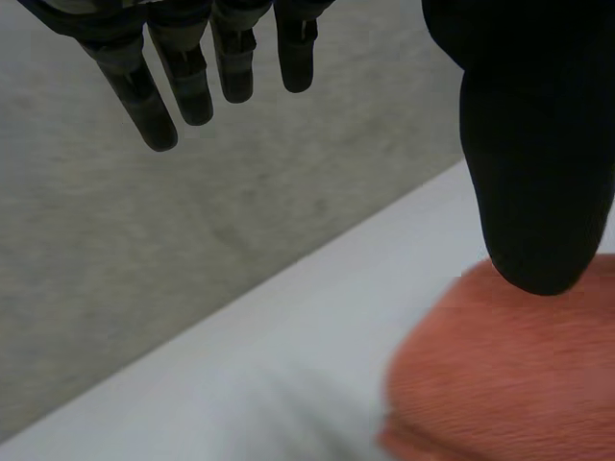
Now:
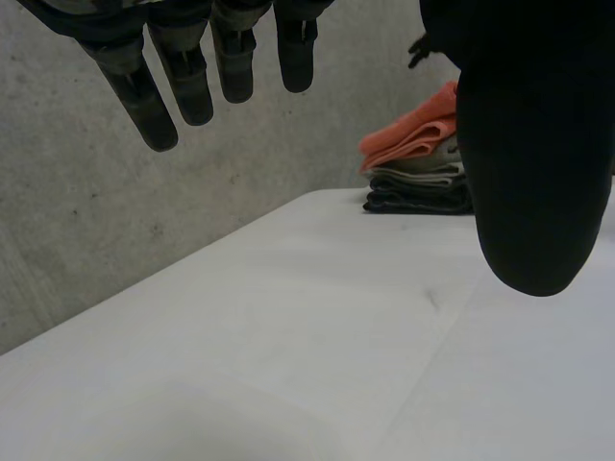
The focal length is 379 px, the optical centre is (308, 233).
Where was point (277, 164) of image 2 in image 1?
[434, 128]
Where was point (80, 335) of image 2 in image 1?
[262, 302]
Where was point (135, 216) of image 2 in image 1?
[300, 193]
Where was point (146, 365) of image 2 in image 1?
[324, 327]
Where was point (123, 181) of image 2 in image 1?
[287, 160]
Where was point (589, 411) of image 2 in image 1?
out of view
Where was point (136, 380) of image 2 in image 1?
[316, 340]
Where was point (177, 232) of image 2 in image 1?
[338, 207]
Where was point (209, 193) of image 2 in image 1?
[366, 165]
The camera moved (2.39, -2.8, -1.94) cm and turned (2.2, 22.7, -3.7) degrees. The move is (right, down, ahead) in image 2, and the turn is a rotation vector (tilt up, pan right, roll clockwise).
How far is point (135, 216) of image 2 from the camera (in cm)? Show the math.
Match in image 1: (300, 193)
Lens distortion: small
Corrected for the turn = (300, 193) rotated by (-2.2, -22.7, 3.7) degrees = (143, 199)
Disparity in y = 199 - 216 = -17 px
Pixels from centre = 199 - 233 = -34 px
Depth = (focal length · move down - pixels from centre · move ahead) / disparity = (379 · (-2.8) - (-34) · (-1.94)) / (-17) = (-1061.2 - 65.96) / (-17) = -1127.16 / (-17) = 66.3 cm
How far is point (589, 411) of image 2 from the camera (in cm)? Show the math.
Match in image 1: out of view, so can't triangulate
Depth by eye ≈ 23.6 cm
